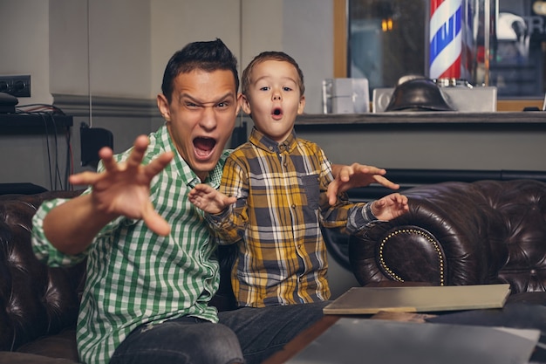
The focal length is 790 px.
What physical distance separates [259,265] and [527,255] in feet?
3.52

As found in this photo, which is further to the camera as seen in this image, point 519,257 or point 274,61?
point 519,257

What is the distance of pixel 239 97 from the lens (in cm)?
190

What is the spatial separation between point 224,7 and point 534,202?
6.06 ft

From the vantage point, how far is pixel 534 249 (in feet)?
8.50

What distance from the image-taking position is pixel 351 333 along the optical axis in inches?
54.2

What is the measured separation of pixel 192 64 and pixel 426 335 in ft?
2.63

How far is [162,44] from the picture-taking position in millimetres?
3896

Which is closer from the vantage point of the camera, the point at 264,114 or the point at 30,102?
the point at 264,114

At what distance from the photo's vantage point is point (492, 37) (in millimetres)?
3812

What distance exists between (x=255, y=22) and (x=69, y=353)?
89.0 inches

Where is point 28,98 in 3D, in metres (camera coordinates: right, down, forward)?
(-0.96, -0.33, 3.10)

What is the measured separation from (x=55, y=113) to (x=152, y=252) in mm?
1596

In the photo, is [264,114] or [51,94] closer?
[264,114]

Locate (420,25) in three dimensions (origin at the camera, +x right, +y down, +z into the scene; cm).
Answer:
(71, -75, 382)

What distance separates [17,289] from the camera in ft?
6.43

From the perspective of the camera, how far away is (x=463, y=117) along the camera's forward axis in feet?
10.6

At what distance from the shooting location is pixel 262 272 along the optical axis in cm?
196

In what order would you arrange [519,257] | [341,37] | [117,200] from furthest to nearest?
[341,37] > [519,257] > [117,200]

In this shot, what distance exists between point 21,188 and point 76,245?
147 centimetres

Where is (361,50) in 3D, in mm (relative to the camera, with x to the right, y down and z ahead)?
(431, -642, 3865)

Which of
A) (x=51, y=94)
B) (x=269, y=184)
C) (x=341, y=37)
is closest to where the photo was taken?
(x=269, y=184)

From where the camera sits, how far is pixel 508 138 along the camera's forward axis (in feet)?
10.9
